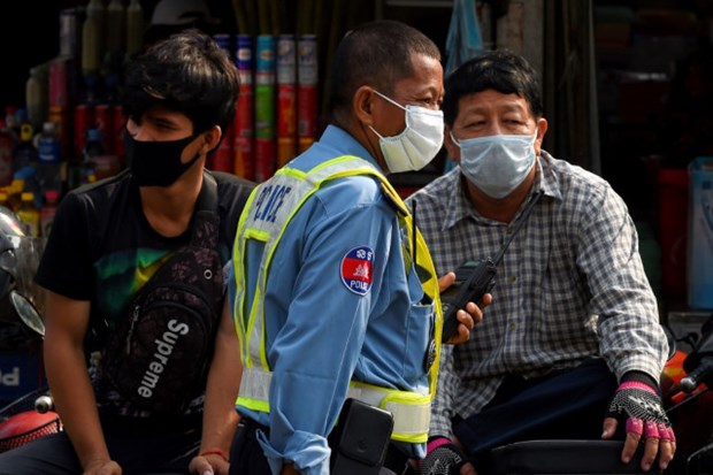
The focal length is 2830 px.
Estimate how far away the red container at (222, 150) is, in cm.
1175.8
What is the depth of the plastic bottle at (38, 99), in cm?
1282.0
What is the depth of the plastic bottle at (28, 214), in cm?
1206.2
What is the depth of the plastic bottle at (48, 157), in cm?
1239.8
